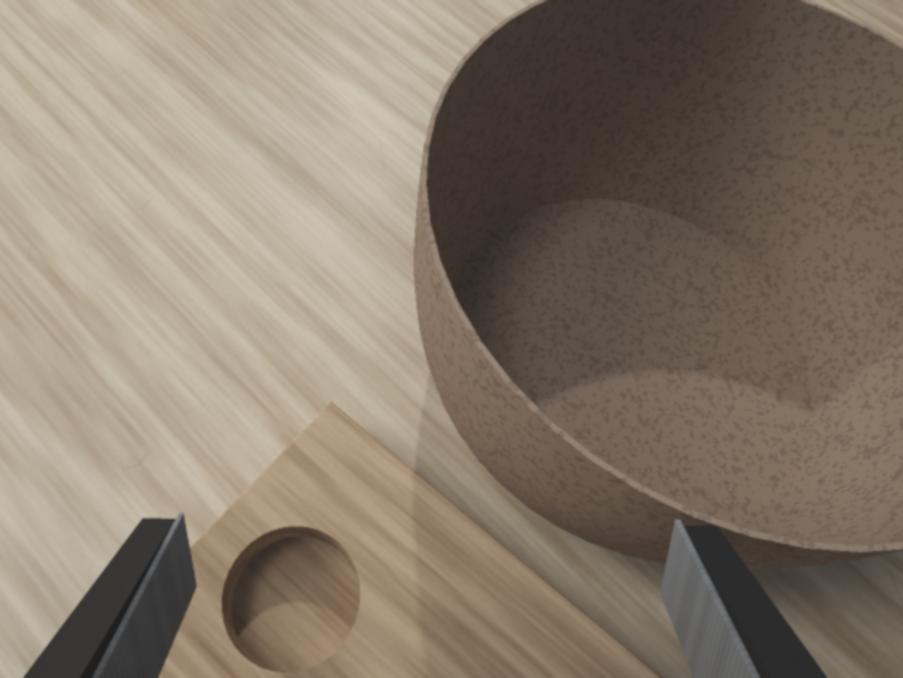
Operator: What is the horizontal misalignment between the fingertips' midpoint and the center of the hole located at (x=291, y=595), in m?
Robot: 0.028 metres.
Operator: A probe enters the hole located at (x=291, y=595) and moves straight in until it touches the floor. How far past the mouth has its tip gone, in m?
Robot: 0.016 metres.
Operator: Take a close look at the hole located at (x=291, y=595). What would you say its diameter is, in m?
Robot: 0.034 metres.
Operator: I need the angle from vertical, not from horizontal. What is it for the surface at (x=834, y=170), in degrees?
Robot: 7 degrees.
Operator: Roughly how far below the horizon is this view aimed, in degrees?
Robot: 63 degrees.
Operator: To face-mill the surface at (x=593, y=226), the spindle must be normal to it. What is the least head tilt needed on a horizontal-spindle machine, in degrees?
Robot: 90 degrees.
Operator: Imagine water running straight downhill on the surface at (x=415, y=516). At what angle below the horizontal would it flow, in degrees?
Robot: 0 degrees.
